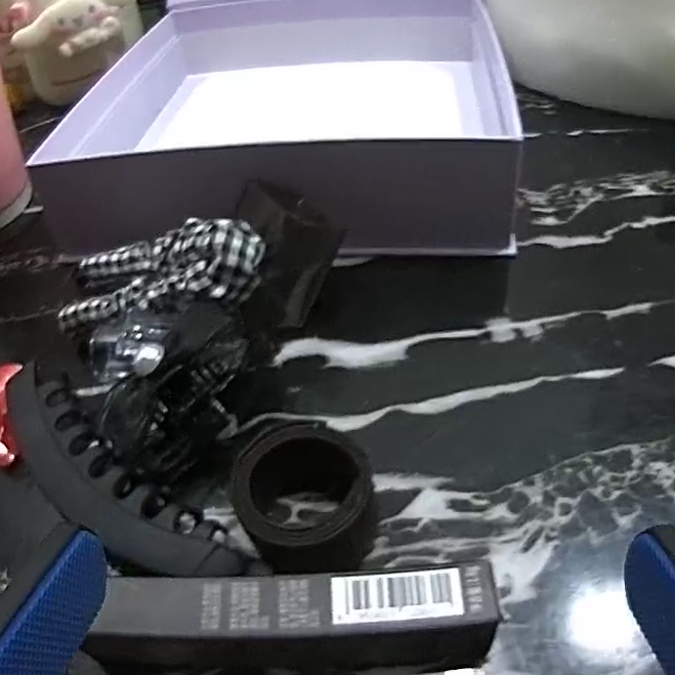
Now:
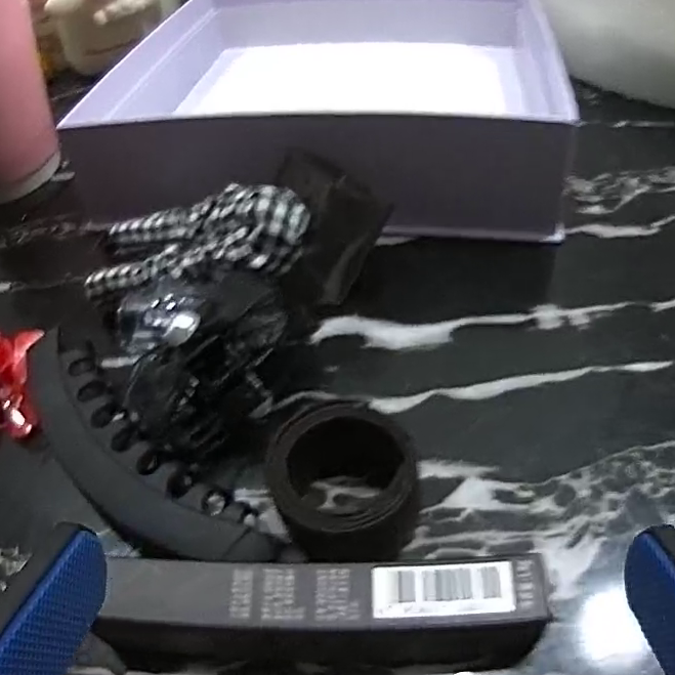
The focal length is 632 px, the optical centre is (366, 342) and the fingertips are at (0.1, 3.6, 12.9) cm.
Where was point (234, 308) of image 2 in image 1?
[196, 338]
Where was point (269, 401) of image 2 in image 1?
[234, 423]
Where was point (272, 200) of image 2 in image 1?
[229, 232]
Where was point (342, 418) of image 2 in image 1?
[300, 438]
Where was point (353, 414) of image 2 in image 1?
[310, 434]
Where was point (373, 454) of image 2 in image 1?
[332, 471]
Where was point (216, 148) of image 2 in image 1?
[178, 179]
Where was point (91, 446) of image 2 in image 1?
[70, 473]
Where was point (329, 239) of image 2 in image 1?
[286, 265]
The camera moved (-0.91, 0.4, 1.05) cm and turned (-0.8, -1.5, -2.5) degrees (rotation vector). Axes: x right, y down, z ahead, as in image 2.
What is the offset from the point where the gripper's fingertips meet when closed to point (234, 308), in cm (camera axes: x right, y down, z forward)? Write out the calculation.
Same point in image 1: (196, 338)
Lens distortion: too large to triangulate
Depth ≈ 18.8 cm
Right of the camera = (x - centre x) × depth / focal length = (234 - 366) × 18.8 / 632 = -3.9 cm
Down from the camera = (y - centre y) × depth / focal length = (308 - 342) × 18.8 / 632 = -1.0 cm
From the fingertips = (right, down, depth) - fingertips = (-3.9, -1.0, 18.8) - (0.1, 3.6, 12.9) = (-4.0, -4.6, 5.9) cm
Would closing now pinch that exact spot? no
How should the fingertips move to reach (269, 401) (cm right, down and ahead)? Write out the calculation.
Same point in image 1: (234, 423)
Lens distortion: too large to triangulate
Depth ≈ 19.7 cm
Right of the camera = (x - centre x) × depth / focal length = (269 - 366) × 19.7 / 632 = -3.0 cm
Down from the camera = (y - centre y) × depth / focal length = (401 - 342) × 19.7 / 632 = 1.8 cm
From the fingertips = (right, down, depth) - fingertips = (-3.0, 1.8, 19.7) - (0.1, 3.6, 12.9) = (-3.1, -1.8, 6.8) cm
Would closing now pinch that exact spot? no
